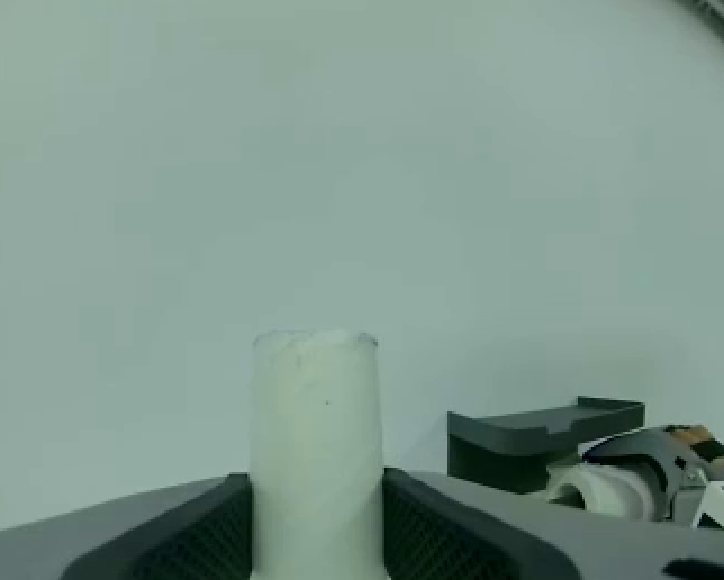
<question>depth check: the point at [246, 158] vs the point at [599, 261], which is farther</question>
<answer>The point at [599, 261]</answer>
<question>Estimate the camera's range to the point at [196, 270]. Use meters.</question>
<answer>0.278 m</answer>
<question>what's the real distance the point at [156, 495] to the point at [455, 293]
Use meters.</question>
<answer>0.301 m</answer>
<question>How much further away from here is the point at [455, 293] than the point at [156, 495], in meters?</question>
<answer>0.256 m</answer>
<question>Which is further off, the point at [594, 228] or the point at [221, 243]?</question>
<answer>The point at [594, 228]</answer>
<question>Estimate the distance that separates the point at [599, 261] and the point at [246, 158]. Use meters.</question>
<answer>0.425 m</answer>
